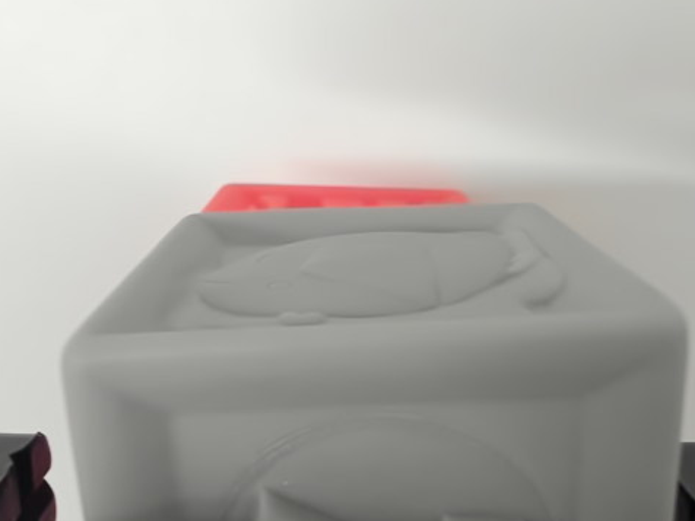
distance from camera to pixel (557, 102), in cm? 16.1 cm.
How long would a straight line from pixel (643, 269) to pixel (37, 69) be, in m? 0.142 m.
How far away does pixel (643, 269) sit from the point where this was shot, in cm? 17.2 cm.
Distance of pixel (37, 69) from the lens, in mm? 160 mm.
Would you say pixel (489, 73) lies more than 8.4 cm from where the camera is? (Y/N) Y.
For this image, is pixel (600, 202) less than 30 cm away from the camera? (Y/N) Y.
